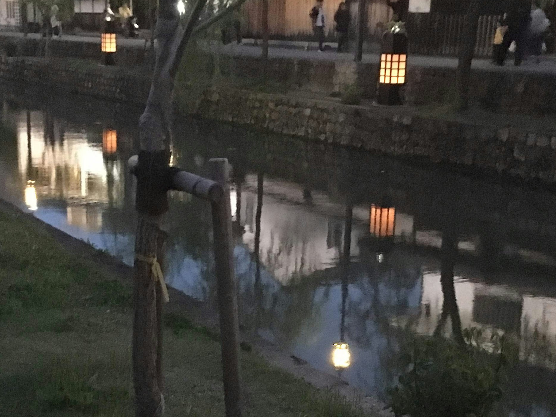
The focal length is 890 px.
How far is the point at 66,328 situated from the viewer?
262 inches

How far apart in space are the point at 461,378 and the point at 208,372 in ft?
7.64

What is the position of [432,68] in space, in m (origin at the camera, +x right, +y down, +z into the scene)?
(3.37, -3.04, 20.06)

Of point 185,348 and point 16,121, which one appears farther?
point 16,121

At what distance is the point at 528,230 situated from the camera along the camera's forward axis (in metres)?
13.1

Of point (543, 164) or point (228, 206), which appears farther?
point (543, 164)

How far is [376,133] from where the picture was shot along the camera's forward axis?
19254 millimetres

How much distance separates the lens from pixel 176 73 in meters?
4.29

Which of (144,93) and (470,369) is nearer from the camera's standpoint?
(470,369)

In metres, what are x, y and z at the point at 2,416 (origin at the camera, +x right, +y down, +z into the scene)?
(-1.58, 1.19, 4.96)

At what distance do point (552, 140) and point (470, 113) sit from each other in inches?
109

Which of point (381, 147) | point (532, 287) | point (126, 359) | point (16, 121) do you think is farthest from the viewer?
point (16, 121)

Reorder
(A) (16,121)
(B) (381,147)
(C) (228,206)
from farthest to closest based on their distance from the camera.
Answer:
(A) (16,121) → (B) (381,147) → (C) (228,206)

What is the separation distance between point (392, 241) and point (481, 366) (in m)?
8.01

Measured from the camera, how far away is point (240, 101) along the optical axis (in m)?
23.4

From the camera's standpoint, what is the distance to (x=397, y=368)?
24.5ft

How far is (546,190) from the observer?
15620 millimetres

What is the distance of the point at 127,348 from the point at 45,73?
96.9ft

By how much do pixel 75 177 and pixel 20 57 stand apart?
2315 cm

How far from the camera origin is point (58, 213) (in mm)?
12989

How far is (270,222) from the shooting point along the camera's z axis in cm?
1334

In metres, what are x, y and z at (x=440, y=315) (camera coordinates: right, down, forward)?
(1.66, 1.11, 9.19)

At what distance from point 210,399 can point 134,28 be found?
35438mm
